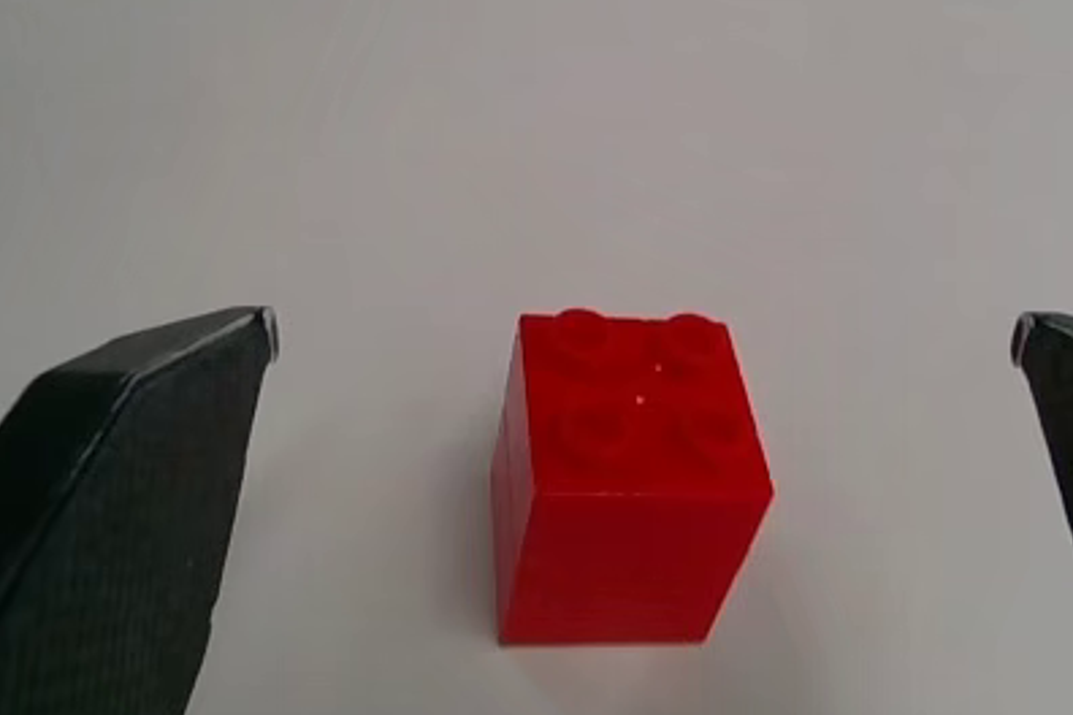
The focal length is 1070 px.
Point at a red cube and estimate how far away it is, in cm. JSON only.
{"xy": [629, 475], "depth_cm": 13.3}
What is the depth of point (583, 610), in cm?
14.8
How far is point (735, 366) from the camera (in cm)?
15.1
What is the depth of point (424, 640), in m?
0.152
